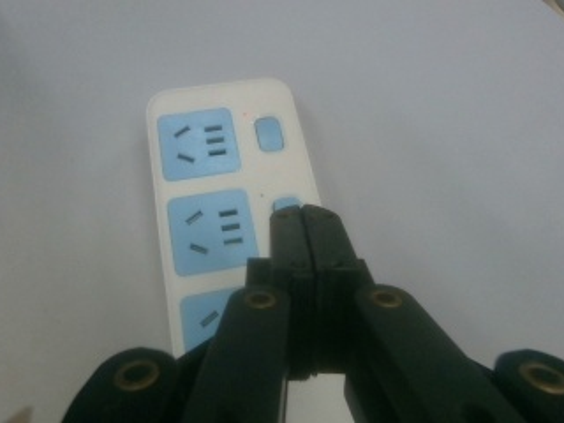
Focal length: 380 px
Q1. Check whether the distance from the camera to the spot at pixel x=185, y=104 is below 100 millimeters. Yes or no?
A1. No

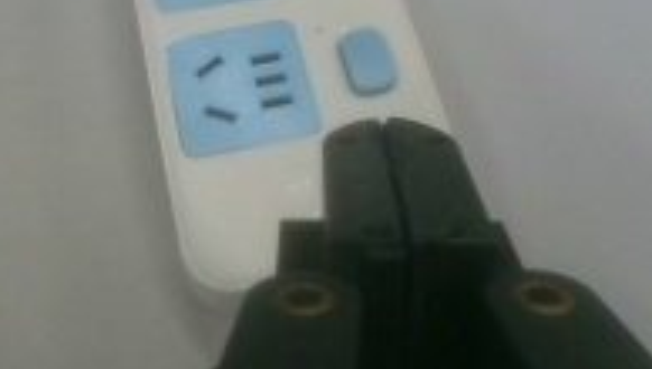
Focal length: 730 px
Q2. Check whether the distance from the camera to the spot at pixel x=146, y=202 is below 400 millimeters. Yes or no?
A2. Yes

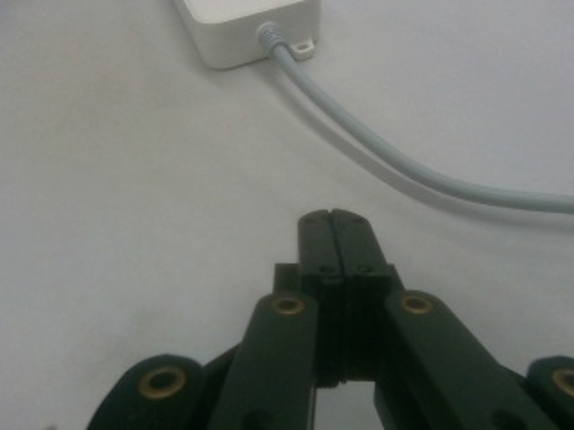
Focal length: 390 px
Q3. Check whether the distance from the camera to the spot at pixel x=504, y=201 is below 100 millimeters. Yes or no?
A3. No

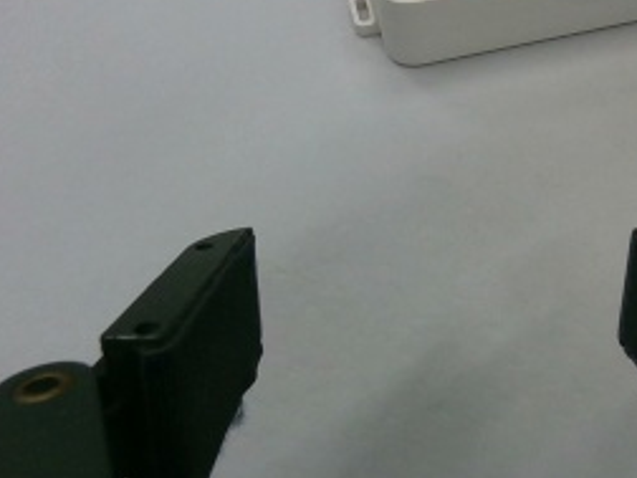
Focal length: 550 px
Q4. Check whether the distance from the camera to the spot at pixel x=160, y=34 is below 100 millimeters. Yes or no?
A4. No

